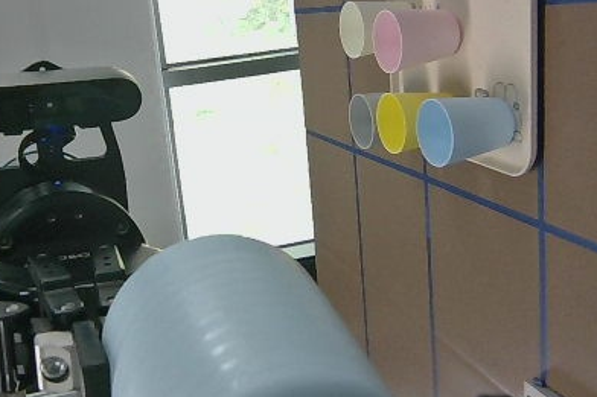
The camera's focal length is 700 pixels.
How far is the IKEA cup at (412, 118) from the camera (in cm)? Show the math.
Physical size ≈ 6.7 cm
Edge pixels: (412, 93), (412, 148)
Apparent size = 148 - 93 = 55 px
Depth = focal length × physical size / apparent size = 700 × 6.7 / 55 = 85.3 cm
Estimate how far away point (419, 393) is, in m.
1.120
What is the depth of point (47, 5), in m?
2.405
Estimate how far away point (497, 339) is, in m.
0.879
